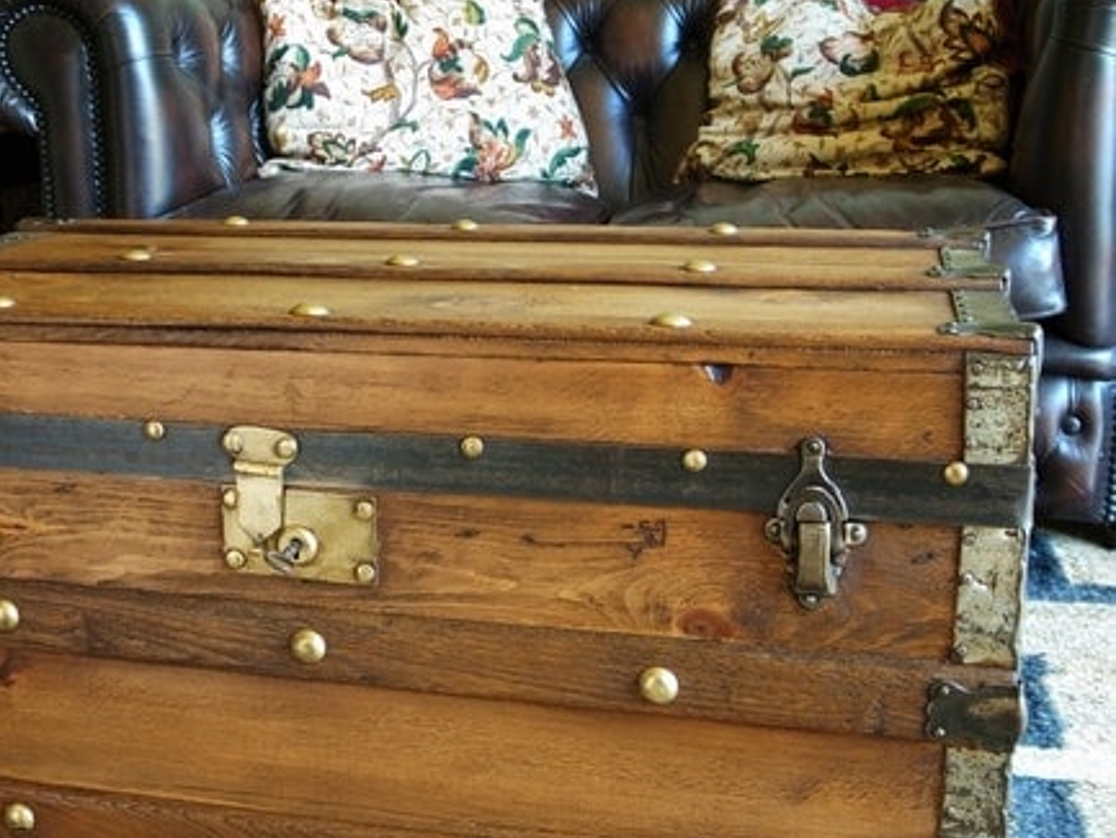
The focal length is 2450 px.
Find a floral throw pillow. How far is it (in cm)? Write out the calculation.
Pixel: (421, 70)
Edges: (266, 45), (573, 96)
Size in the image = √((573 − 266)² + (96 − 45)²) = 311 px
True size ≈ 38.5 cm
Distance from the camera = focal length × true size / size in the image = 2450 × 38.5 / 311 = 303.3 cm
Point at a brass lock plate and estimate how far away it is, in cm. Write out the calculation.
Pixel: (292, 516)
Edges: (225, 449), (372, 584)
Size in the image = √((372 − 225)² + (584 − 449)²) = 200 px
True size ≈ 15.5 cm
Distance from the camera = focal length × true size / size in the image = 2450 × 15.5 / 200 = 189.9 cm
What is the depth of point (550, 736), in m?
1.89
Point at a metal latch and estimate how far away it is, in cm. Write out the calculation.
Pixel: (813, 527)
Edges: (810, 437), (815, 607)
Size in the image = √((815 − 810)² + (607 − 437)²) = 170 px
True size ≈ 12.6 cm
Distance from the camera = focal length × true size / size in the image = 2450 × 12.6 / 170 = 181.6 cm
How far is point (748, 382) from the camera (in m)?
1.82
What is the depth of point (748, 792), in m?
1.86
